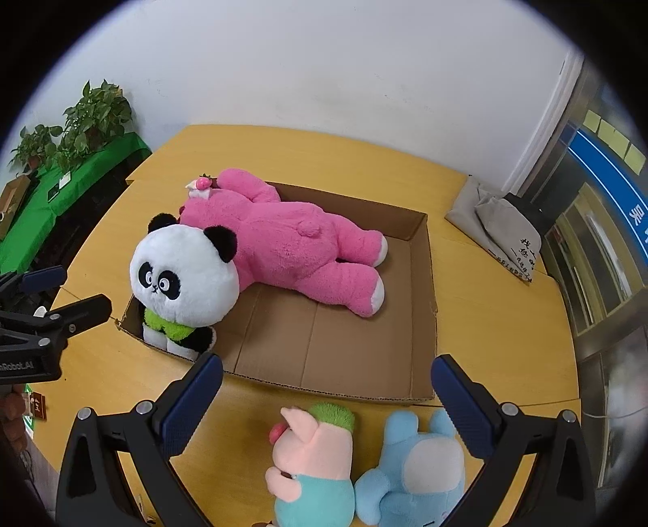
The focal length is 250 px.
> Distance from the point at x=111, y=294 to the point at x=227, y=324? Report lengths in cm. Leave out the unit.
23.1
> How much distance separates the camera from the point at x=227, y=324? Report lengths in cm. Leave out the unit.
35.2
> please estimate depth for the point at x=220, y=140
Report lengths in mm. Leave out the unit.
623
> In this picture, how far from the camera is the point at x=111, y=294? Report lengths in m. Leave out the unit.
0.313
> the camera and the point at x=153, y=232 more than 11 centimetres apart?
Yes
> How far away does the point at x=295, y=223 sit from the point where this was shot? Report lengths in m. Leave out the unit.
0.336
